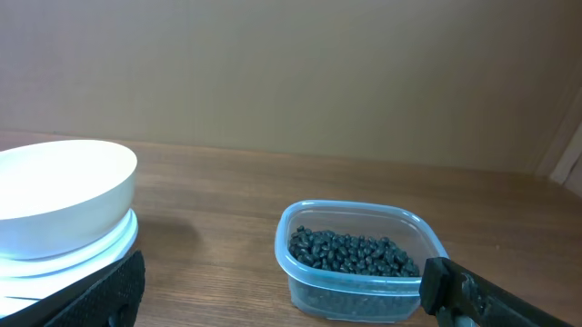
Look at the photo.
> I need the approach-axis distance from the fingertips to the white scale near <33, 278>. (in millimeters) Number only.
130
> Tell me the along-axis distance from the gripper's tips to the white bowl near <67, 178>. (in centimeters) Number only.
25.0
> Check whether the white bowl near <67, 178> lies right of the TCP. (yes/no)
No
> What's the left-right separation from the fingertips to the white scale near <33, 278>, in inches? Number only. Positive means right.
-9.4
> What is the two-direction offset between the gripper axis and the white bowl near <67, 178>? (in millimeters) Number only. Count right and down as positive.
[-277, 98]
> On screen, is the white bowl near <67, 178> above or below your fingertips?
Above
